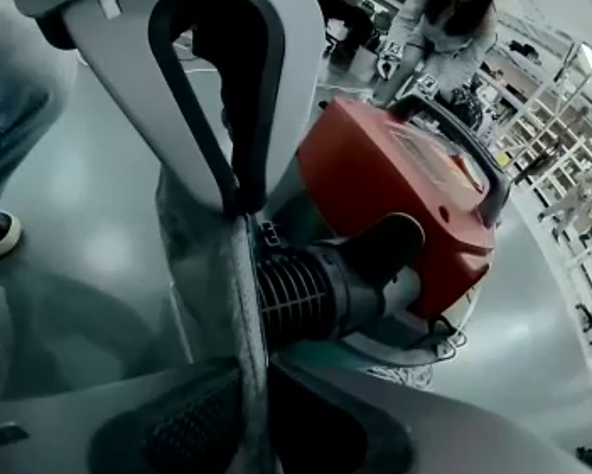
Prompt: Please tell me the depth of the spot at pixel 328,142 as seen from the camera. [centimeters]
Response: Roughly 20.0 centimeters.

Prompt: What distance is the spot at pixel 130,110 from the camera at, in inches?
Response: Roughly 2.8 inches.

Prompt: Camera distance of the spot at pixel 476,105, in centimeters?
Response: Roughly 204.3 centimeters.

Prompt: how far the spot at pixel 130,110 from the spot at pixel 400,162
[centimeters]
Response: Roughly 17.2 centimeters.

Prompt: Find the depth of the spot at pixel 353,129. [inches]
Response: Roughly 7.4 inches.

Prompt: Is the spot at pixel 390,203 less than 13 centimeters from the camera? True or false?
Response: False.

